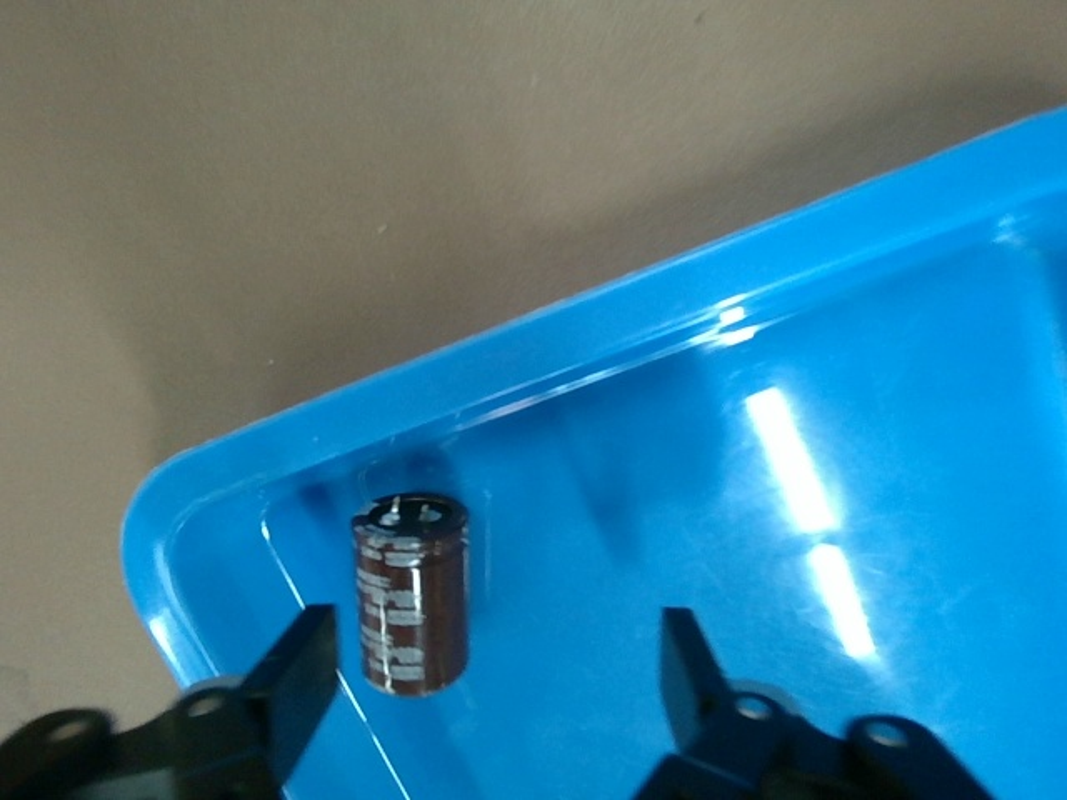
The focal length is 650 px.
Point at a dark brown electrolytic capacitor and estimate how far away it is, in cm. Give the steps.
Pixel: (409, 595)
Endpoints: (410, 494), (410, 697)
Apparent size = 697 - 494 = 203 px
Actual size ≈ 4.8 cm
Depth = focal length * actual size / apparent size = 650 * 4.8 / 203 = 15.4 cm
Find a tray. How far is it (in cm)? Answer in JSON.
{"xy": [801, 334], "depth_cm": 15.4}
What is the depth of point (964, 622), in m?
0.168
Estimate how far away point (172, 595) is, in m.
0.163
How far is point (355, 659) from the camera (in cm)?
19.6
